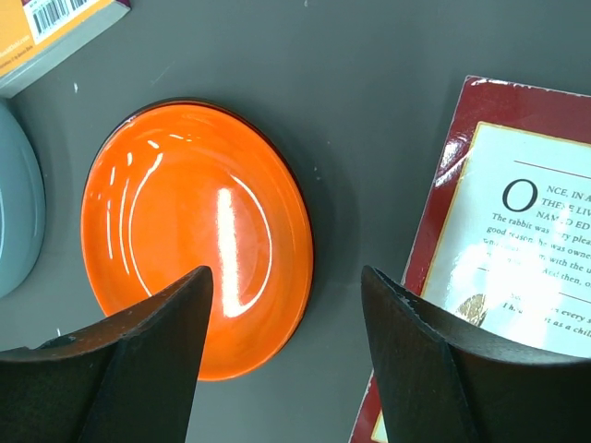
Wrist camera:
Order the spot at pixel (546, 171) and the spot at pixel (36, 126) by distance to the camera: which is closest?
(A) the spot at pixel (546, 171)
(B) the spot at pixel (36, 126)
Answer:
A
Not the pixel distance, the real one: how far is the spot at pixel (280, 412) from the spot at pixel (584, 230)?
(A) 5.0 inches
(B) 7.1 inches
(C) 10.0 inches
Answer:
B
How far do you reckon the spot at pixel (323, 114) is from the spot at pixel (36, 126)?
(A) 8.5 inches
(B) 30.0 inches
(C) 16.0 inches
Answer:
A
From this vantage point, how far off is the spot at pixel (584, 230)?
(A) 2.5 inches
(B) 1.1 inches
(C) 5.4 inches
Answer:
C
